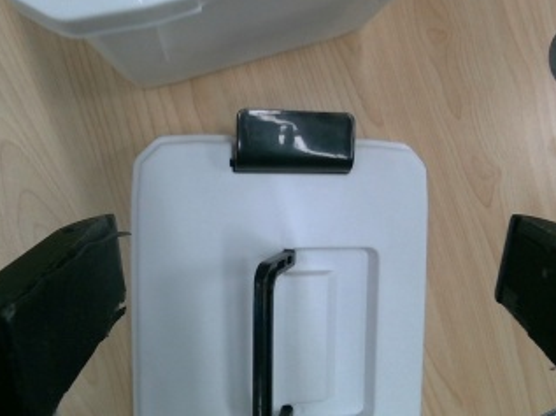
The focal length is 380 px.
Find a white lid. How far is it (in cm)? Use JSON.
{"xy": [81, 16], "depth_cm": 10.1}
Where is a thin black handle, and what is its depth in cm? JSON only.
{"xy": [279, 262], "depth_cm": 19.6}
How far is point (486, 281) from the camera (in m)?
0.27
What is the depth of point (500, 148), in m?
0.27
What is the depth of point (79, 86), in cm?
22.4
